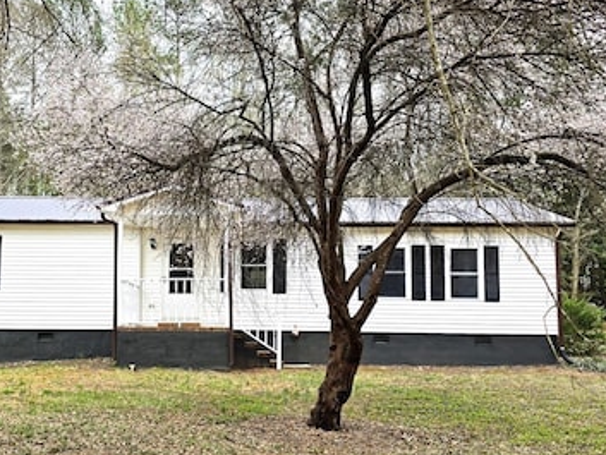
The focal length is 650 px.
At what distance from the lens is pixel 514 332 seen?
14226mm

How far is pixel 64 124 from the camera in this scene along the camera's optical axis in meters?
6.87

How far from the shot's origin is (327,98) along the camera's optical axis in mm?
6824

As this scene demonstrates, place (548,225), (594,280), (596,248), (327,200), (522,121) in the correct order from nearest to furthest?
(522,121) → (327,200) → (548,225) → (596,248) → (594,280)

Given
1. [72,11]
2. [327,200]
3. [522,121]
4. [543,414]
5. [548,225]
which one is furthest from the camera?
[548,225]

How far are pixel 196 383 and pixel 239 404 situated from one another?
6.59 ft

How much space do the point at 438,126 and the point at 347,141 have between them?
0.90 m

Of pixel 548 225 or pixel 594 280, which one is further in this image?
pixel 594 280

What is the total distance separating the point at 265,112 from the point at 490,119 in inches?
90.3

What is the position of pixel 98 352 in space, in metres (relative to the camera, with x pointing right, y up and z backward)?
(-4.38, -2.68, -13.45)

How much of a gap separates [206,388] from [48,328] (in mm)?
5259

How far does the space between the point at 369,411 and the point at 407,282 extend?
19.9ft

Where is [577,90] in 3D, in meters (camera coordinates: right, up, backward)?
(2.21, 1.10, -5.64)

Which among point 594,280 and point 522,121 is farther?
point 594,280

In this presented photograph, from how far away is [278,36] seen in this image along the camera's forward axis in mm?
6596

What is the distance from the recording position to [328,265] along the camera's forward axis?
22.4ft

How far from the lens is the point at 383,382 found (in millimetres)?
11214

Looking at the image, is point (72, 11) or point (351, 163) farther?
point (351, 163)

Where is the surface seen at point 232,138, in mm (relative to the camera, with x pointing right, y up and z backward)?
(-738, 914, -6775)

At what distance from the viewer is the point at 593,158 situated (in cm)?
585

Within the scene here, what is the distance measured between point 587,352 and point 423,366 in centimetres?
399

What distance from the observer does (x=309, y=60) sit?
6.55 metres

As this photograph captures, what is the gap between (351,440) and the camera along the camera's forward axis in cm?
652
